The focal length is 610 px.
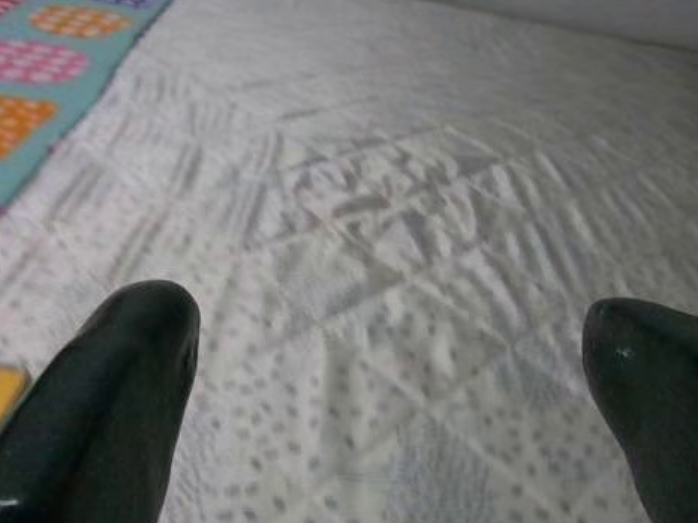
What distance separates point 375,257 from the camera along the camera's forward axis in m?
0.501

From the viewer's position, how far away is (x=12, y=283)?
0.407m

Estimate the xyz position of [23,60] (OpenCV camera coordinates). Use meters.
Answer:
(-0.364, -0.224, 0.692)

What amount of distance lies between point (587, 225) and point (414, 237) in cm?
19.7

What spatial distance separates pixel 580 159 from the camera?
74.9 cm

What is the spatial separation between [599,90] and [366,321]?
30.35 inches

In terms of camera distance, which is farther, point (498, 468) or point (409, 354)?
point (409, 354)

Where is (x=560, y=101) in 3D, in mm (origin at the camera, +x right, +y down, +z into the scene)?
(319, -241, 926)

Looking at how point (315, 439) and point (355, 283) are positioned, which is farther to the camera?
point (355, 283)

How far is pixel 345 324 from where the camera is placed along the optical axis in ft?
1.400

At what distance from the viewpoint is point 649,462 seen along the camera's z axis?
82mm

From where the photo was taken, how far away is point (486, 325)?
1.482 ft

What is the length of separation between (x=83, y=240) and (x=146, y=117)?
223 millimetres

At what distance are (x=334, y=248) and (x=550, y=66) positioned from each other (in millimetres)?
754

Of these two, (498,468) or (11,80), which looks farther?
(11,80)

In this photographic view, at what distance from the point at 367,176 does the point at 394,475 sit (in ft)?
1.136

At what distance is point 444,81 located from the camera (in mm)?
893

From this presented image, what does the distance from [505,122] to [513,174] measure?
0.161 meters

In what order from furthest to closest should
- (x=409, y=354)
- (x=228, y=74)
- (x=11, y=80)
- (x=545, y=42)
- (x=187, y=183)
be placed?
(x=545, y=42)
(x=228, y=74)
(x=11, y=80)
(x=187, y=183)
(x=409, y=354)

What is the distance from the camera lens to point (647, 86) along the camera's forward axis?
108.9 cm

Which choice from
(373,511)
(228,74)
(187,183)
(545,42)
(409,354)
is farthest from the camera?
(545,42)

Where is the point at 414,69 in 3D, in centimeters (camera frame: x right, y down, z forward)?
(9.6, -28.2, 91.3)

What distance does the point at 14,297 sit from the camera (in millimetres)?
397
